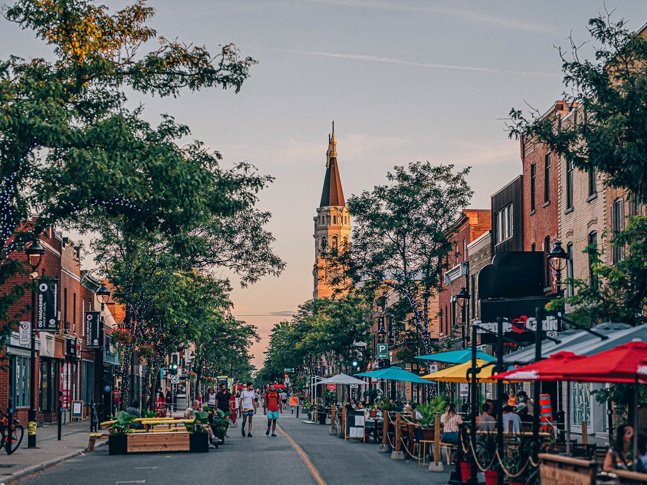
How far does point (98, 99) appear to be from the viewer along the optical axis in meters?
21.3

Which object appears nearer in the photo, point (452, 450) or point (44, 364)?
point (452, 450)

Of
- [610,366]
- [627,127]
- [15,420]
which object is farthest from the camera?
[15,420]

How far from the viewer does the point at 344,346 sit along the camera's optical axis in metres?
79.4

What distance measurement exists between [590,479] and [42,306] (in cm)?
2989

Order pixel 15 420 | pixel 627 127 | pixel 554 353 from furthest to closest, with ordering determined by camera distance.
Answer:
1. pixel 15 420
2. pixel 627 127
3. pixel 554 353

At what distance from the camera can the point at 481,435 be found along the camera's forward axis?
16442 millimetres

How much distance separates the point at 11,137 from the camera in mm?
19268

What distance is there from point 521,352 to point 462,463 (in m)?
2.30

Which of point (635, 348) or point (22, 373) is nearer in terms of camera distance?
point (635, 348)

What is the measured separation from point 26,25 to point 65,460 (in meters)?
10.7

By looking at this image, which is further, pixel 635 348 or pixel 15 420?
pixel 15 420

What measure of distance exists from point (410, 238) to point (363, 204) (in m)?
2.83

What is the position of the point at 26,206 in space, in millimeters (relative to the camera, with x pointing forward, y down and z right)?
(20048, -816, -6698)

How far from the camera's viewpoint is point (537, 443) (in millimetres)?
12441

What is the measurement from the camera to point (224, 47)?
21.8 metres

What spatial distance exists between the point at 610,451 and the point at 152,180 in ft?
41.3

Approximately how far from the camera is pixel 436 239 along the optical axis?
4089 cm

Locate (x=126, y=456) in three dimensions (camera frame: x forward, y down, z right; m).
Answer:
(23.30, 5.61, -5.17)

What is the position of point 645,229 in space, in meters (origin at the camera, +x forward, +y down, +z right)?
(17.91, -0.27, 6.53)

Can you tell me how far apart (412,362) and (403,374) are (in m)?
12.0

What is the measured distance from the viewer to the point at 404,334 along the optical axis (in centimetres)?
4362

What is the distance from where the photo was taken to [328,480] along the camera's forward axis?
16453 millimetres
